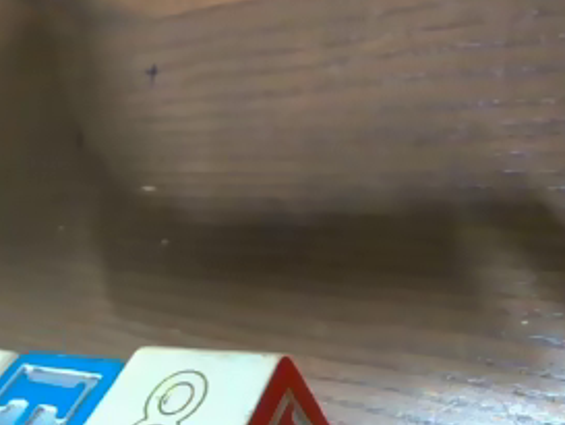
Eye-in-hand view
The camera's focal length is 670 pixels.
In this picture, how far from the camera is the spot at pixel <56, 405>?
11.3cm
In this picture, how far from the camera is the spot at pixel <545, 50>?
13.9cm
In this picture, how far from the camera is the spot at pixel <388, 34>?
16.1cm
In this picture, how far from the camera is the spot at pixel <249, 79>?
18.4cm
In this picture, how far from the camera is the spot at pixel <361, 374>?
15.8cm
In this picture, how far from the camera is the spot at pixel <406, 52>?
15.7cm
